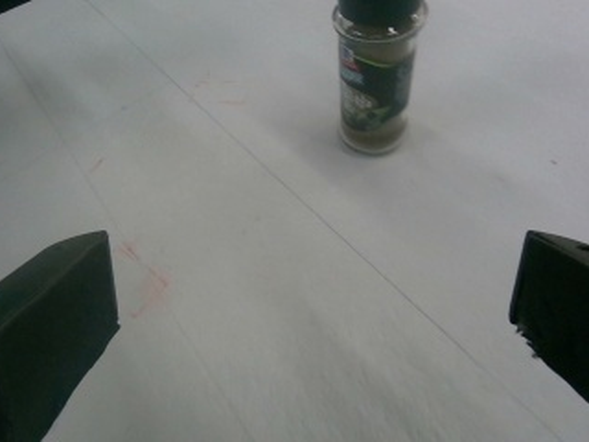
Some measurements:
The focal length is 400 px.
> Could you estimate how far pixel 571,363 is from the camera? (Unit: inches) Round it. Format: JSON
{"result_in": 3}
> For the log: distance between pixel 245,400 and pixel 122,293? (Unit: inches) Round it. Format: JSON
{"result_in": 3}
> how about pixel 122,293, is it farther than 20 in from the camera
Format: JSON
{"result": false}
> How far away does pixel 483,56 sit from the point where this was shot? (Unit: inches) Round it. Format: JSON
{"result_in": 11}
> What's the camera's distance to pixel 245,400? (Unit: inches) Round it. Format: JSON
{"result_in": 7}
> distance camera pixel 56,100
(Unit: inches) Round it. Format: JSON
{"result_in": 12}
